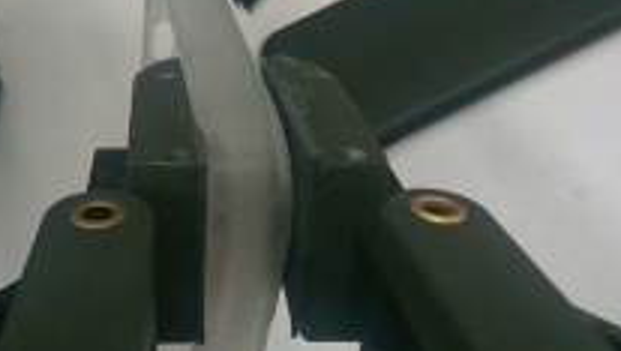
Point <250, 286>: how much farther than point <445, 283>?
2.2 cm
Point <13, 229> — depth?
26.7 cm
In this photo, does point <583, 37> lie less than 22 cm from the point the shot was taken from?
no
How far apart are point <445, 283> and point <13, 229> in real space, point to point?
24.5 cm
Give me the depth of point <373, 1>.
30.0 cm
Estimate, in the real 3D scene, the distance from point <583, 37> to point <118, 109>.
19.8 cm
Need depth of point <118, 109> from the camera.
29.7 cm
